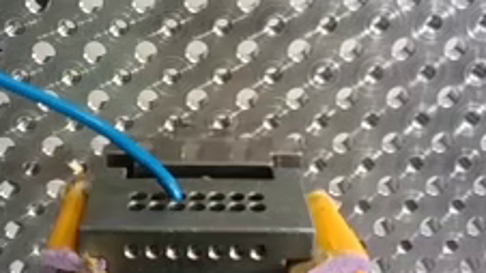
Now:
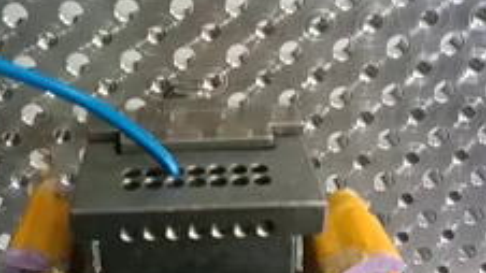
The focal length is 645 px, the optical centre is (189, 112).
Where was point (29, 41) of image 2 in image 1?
[54, 77]
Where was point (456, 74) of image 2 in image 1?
[453, 126]
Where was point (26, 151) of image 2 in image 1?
[44, 181]
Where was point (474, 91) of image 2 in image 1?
[470, 143]
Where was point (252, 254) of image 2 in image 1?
[249, 264]
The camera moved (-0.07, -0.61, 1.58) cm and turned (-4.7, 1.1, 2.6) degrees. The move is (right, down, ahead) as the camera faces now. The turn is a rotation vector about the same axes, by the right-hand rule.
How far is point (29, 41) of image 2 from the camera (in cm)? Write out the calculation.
Match in image 1: (54, 77)
Lens distortion: small
With the camera's turn undone = (54, 77) rotated by (4.7, -1.1, -2.6) degrees = (37, 30)
Parallax in y = 30 − 41 = -11 px
Pixels from centre = 30 − 112 = -82 px
Depth = (focal length × move down − pixels from centre × move ahead) / parallax = (645 × (-0.61) − (-82) × 1.58) / (-11) = (-393.45 − (-129.56)) / (-11) = -263.89 / (-11) = 24.0 cm
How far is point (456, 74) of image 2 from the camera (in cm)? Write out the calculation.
Match in image 1: (453, 126)
Lens distortion: small
With the camera's turn undone = (453, 126) rotated by (4.7, -1.1, -2.6) degrees = (438, 61)
Parallax in x = 438 − 456 = -18 px
Pixels from centre = 438 − 189 = 249 px
Depth = (focal length × move right − pixels from centre × move ahead) / parallax = (645 × (-0.07) − 249 × 1.58) / (-18) = (-45.15 − 393.42) / (-18) = -438.57 / (-18) = 24.4 cm
